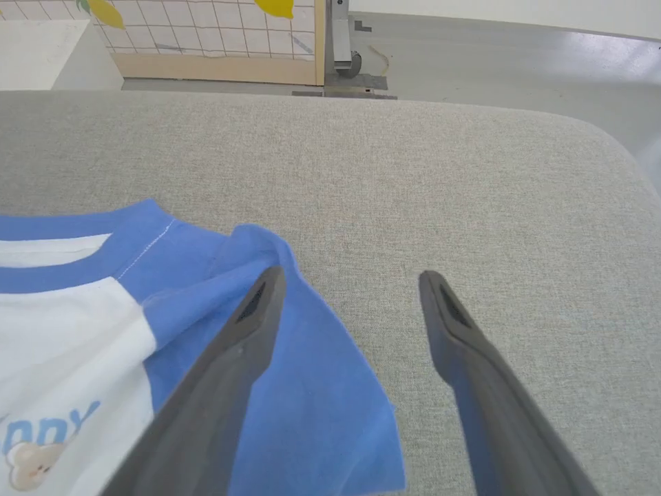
Operator: What's the distance from my viewpoint to the surface at (345, 210) (centimeters)? Return JSON.
Robot: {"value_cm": 23.9}
Operator: What's the distance from my viewpoint to the glossy grey floor near (552, 63) (centimeters)? Return JSON.
Robot: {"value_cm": 99.3}
Operator: What's the distance from my viewpoint to the surface at (379, 193) (centimeters)? Return JSON.
Robot: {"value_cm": 24.9}
Operator: What's the distance from my viewpoint to the gridded panel near (195, 27) (centimeters)? Return JSON.
Robot: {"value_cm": 70.0}
Operator: What's the distance from my viewpoint to the surface at (250, 241) (centimeters)? Return JSON.
Robot: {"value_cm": 19.1}
Operator: What's the distance from my viewpoint to the surface at (144, 319) (centimeters)? Return JSON.
Robot: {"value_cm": 15.4}
Operator: Work out how far the white box near (16, 58) is from the camera's viewpoint. (Unit: centimeters) Return JSON.
Robot: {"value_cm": 62.8}
